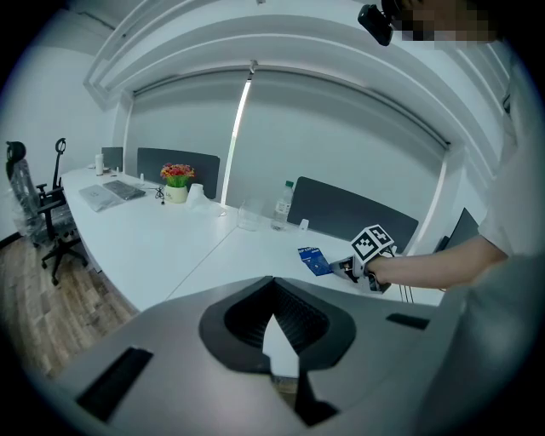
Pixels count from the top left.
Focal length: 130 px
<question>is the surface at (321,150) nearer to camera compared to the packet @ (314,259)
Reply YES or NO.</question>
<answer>NO</answer>
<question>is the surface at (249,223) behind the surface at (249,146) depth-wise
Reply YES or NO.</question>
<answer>NO</answer>
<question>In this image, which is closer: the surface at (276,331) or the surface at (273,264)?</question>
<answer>the surface at (276,331)</answer>
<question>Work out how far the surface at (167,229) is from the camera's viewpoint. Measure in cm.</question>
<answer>36.3cm</answer>
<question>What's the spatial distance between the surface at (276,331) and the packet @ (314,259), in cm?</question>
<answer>27.5cm</answer>
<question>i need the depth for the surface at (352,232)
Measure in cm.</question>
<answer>60.4cm</answer>
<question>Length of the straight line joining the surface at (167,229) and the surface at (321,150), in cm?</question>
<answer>91.6cm</answer>
